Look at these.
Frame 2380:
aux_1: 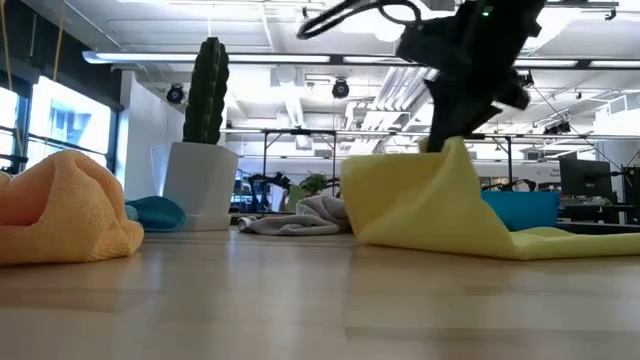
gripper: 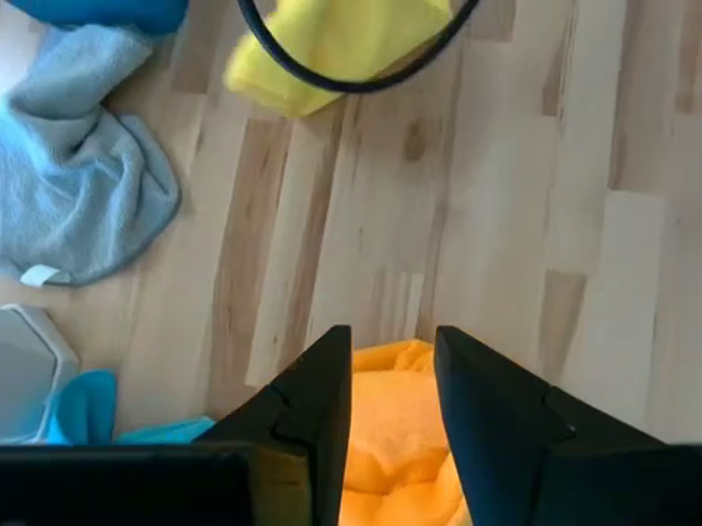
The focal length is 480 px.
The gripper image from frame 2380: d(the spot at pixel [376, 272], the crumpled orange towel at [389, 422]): 12 centimeters.
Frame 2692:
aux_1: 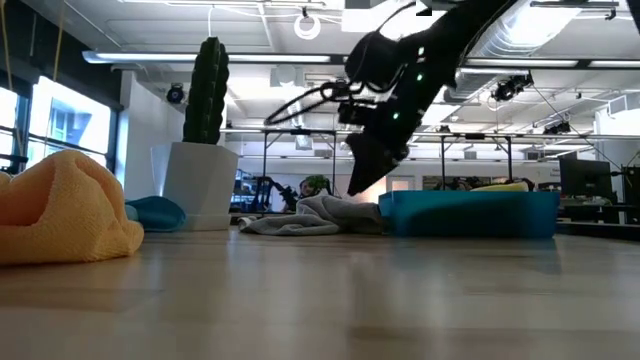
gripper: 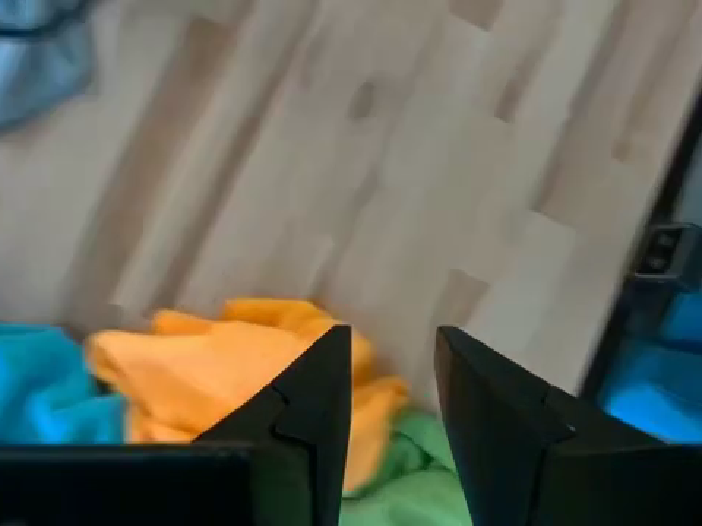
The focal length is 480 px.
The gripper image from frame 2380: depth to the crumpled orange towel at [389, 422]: 32 centimeters.
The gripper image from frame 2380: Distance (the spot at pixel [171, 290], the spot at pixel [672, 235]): 41 centimeters.
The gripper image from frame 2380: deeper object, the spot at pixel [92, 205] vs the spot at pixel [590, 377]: The spot at pixel [92, 205].
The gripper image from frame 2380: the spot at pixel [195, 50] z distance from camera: 44 centimeters.
